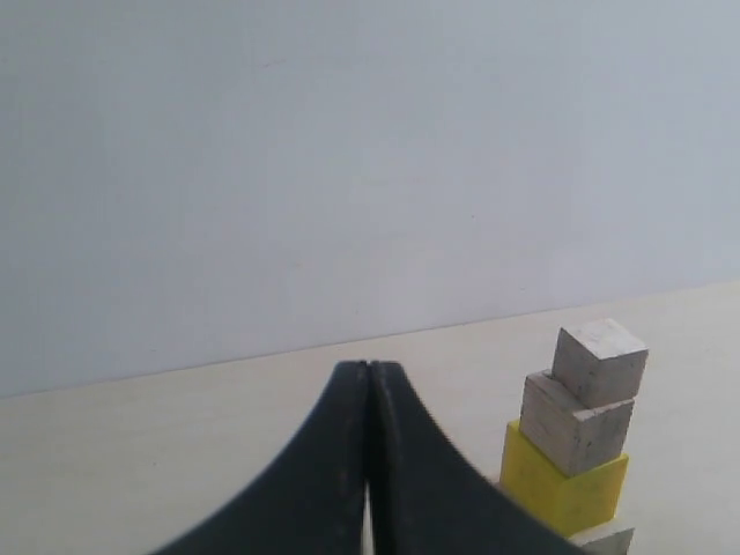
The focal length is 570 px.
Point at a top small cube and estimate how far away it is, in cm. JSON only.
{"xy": [599, 361], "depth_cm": 35.9}
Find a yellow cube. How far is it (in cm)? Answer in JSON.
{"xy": [574, 503], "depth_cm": 40.0}
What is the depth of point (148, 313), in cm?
66.0
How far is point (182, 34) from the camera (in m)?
0.551
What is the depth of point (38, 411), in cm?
63.1
